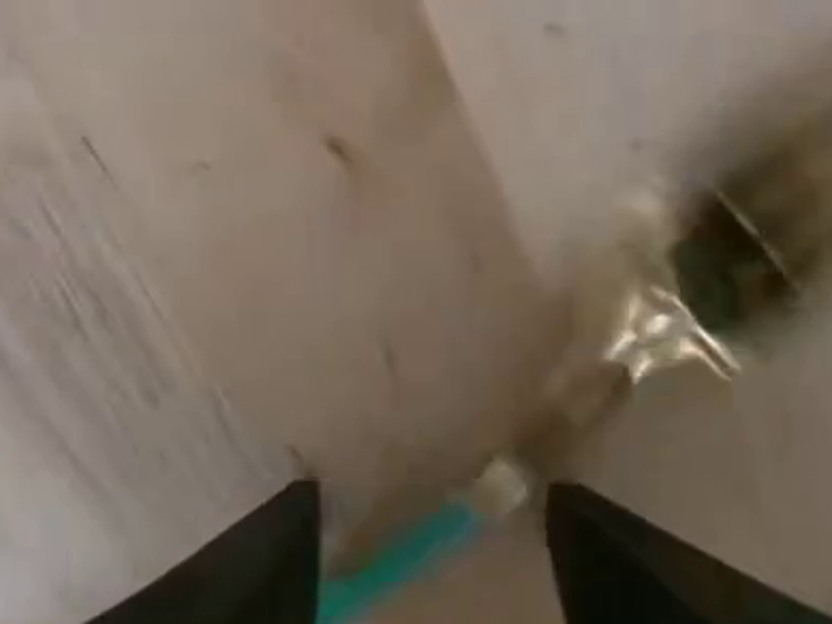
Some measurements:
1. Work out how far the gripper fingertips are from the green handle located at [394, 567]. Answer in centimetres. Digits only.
1.4
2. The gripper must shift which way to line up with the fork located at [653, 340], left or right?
right
